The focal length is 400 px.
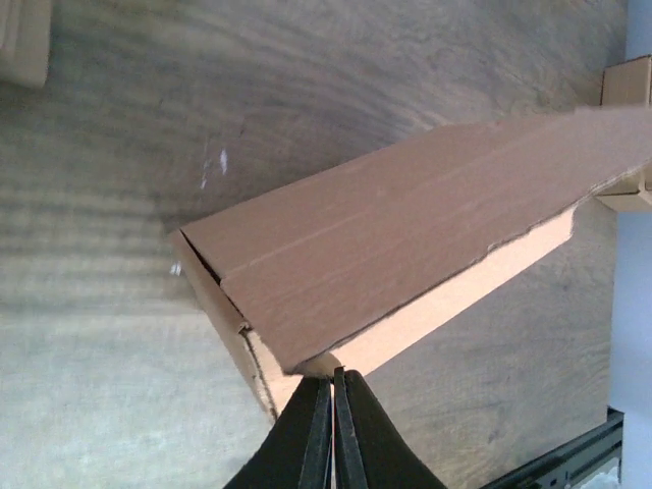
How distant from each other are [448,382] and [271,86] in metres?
0.28

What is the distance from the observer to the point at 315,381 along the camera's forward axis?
0.09 meters

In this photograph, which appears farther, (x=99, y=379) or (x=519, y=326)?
(x=519, y=326)

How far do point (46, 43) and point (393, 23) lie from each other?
0.754ft

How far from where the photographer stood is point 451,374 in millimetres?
350

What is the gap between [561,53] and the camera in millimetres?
467

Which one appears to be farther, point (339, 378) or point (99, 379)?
point (99, 379)

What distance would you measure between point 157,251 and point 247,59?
119 mm

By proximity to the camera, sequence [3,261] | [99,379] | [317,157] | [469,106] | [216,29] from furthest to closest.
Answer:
1. [469,106]
2. [317,157]
3. [216,29]
4. [99,379]
5. [3,261]

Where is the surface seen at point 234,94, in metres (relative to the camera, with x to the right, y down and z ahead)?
(-0.053, -0.086, 0.223)

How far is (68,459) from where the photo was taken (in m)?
0.18

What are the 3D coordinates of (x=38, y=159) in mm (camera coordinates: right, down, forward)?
(-125, -38, 169)

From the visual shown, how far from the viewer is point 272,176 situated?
238 millimetres

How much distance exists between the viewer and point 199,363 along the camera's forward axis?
0.21 m

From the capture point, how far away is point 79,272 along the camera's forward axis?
0.18m

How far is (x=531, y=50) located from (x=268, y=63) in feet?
1.09

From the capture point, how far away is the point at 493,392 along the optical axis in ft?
1.29
